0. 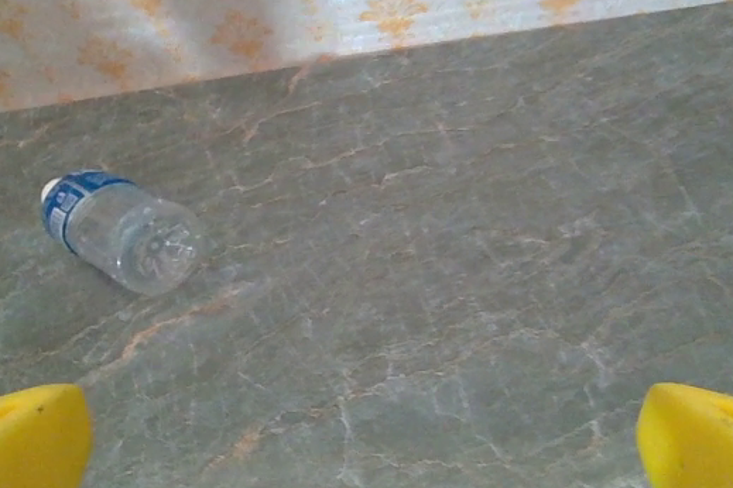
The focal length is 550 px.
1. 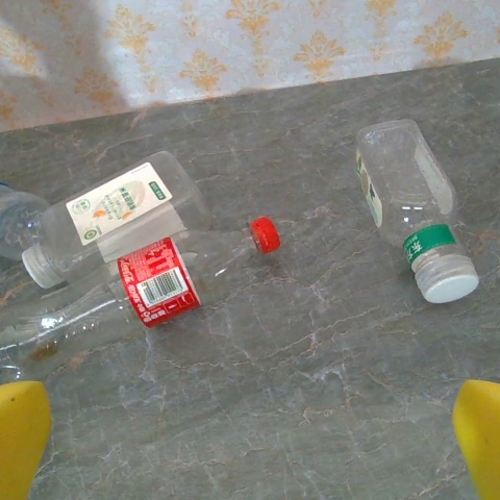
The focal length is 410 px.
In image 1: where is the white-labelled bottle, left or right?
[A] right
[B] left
[A]
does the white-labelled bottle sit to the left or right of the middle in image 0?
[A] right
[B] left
[B]
